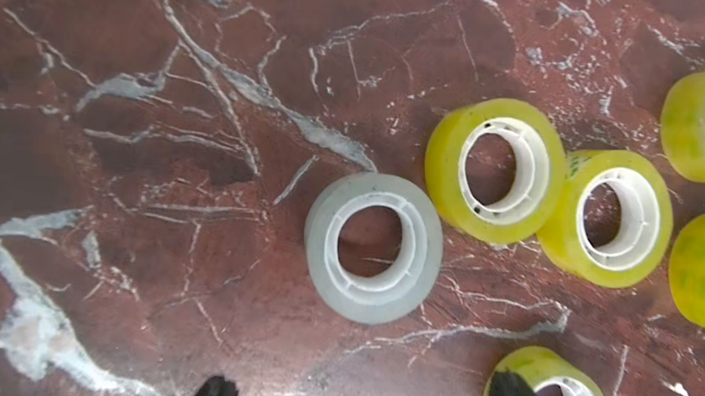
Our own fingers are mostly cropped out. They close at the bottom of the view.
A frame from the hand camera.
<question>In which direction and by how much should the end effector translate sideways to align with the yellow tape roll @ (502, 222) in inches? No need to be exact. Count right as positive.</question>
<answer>2</answer>
